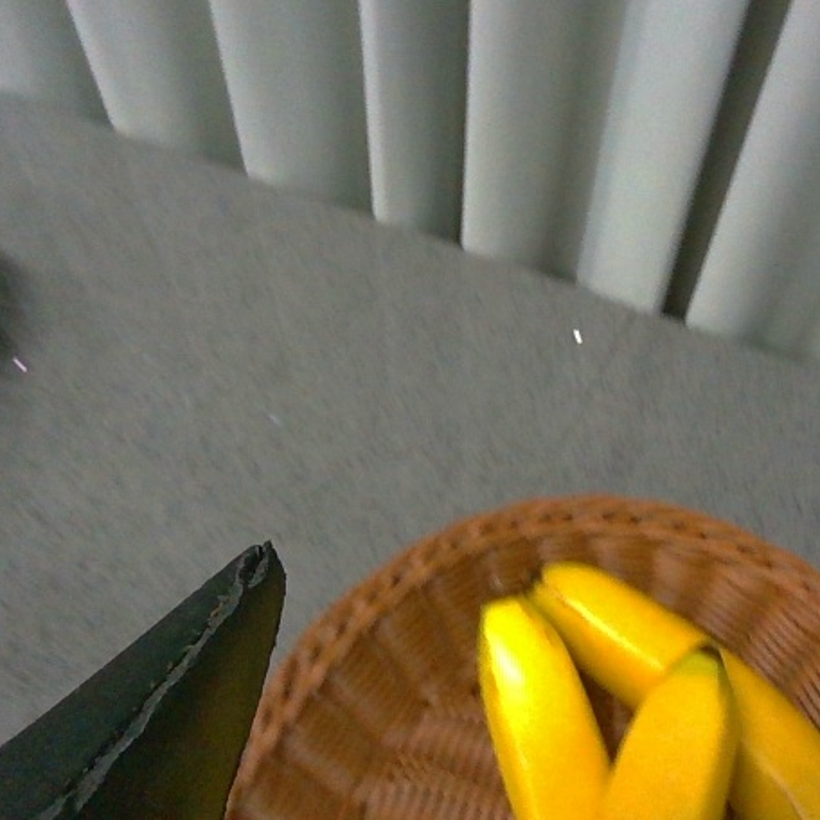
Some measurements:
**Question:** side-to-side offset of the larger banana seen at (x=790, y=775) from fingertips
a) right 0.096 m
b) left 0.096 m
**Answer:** a

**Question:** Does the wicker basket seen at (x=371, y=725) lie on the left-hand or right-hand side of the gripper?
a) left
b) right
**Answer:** a

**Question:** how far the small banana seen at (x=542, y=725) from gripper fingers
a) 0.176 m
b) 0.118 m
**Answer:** a

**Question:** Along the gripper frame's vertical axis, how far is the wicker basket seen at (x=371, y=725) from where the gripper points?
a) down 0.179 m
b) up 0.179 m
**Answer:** a

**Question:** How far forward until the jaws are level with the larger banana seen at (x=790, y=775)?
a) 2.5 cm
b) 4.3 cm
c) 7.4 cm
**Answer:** c

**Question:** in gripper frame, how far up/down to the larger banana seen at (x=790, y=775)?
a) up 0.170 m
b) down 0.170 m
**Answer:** b

